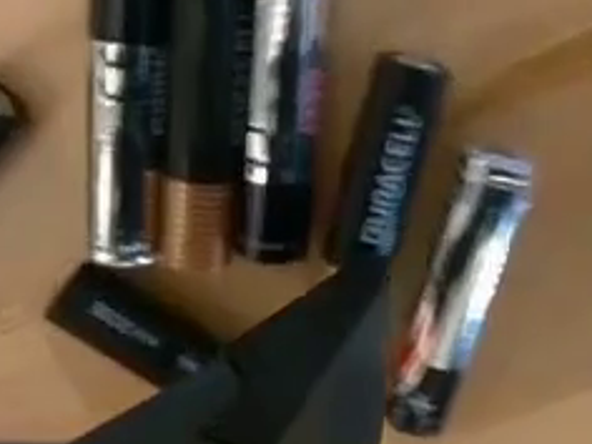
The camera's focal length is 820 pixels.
The silvery battery at (452, 284) sits 11.2 cm from the camera.
The camera sees pixel (244, 169) at a depth of 11.2 cm.
Pixel (254, 21) has a depth from the camera of 10.6 cm.
The estimated depth of pixel (23, 234) from the camera is 12.8 cm.
Ranking pixel (219, 392) and pixel (277, 151) by depth, the farther comes out as pixel (277, 151).
